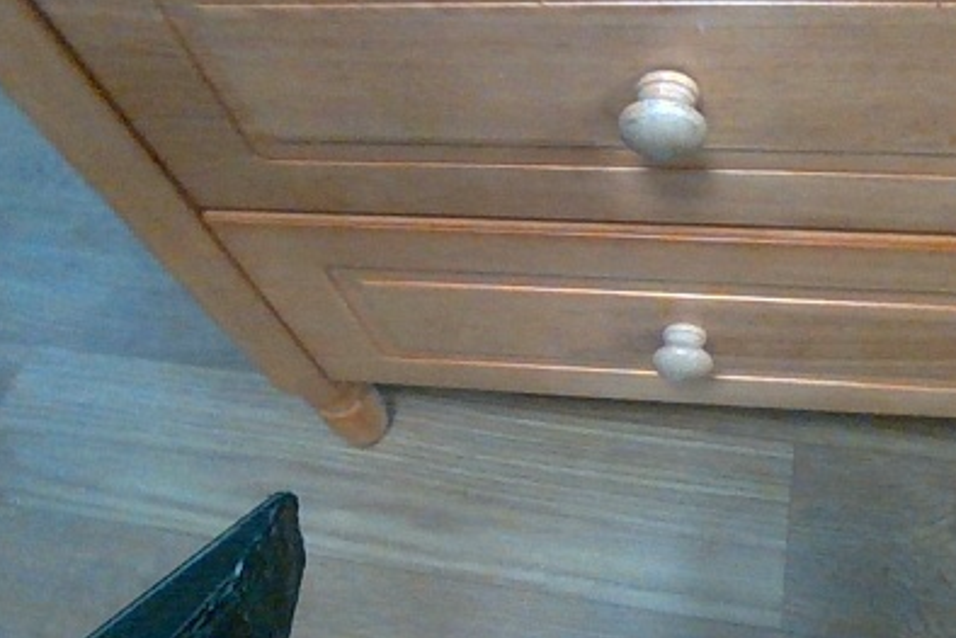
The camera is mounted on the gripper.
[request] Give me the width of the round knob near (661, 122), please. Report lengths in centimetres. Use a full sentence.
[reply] Edge to edge, the round knob near (661, 122) spans 2.2 centimetres.
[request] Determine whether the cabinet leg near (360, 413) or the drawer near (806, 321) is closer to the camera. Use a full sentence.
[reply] Comparing the cabinet leg near (360, 413) and the drawer near (806, 321), the smaller distance from the camera belongs to the drawer.
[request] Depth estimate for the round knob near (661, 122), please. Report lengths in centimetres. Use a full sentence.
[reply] The distance from the camera to the round knob near (661, 122) is 26.7 centimetres.
